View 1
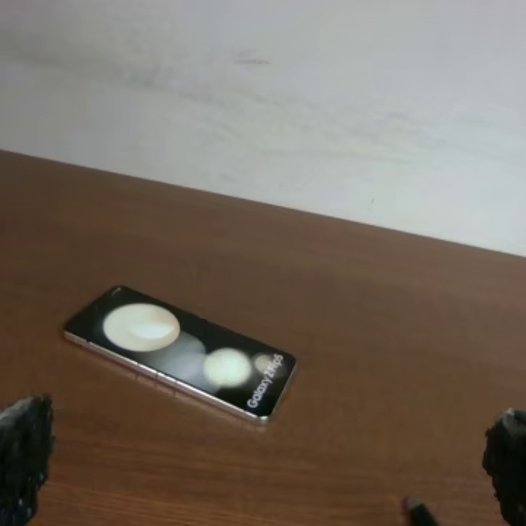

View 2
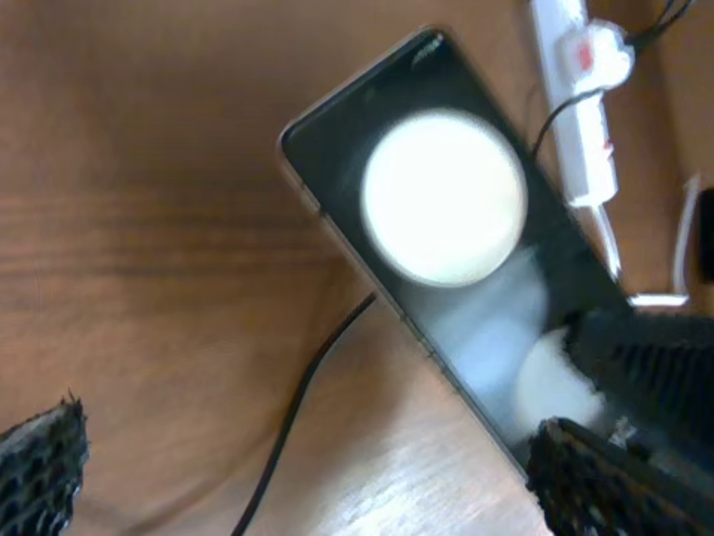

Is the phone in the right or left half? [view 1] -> left
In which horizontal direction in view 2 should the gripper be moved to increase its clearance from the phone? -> left
